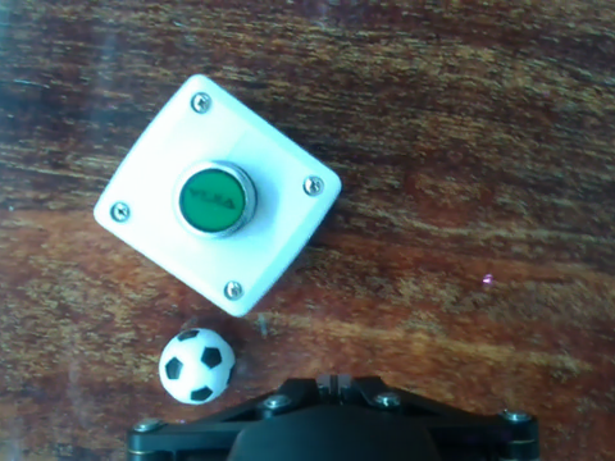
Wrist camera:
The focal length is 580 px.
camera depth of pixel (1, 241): 30 cm
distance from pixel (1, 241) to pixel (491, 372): 26 cm
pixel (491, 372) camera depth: 31 cm
